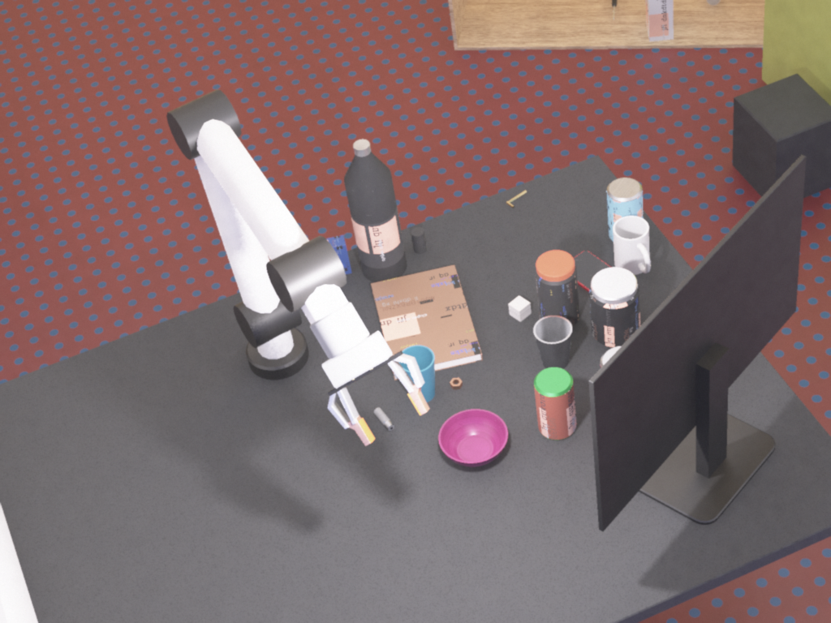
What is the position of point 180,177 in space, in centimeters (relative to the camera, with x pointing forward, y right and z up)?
(451.3, -64.4, 36.8)

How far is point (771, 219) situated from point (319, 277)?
70.7 centimetres

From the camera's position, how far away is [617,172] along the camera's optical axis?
431.2 centimetres

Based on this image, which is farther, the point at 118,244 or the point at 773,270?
the point at 118,244

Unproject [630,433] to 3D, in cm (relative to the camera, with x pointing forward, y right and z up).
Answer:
(246.6, 32.1, -18.3)

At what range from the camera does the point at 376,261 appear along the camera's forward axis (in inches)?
122.78

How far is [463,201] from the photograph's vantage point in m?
4.306

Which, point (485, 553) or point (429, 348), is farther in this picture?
point (429, 348)

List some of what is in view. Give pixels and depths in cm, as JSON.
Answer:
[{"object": "can", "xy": [555, 403], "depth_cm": 276.7}]

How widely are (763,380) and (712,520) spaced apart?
0.322m

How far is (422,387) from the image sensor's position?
9.507ft

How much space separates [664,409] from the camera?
253.1cm

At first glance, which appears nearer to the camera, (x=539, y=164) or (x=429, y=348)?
(x=429, y=348)

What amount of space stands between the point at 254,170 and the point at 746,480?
3.127ft

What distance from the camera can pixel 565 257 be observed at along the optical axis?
2.945m

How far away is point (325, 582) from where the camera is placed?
2692 mm

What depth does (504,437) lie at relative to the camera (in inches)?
111.17

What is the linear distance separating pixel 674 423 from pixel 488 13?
8.204 feet
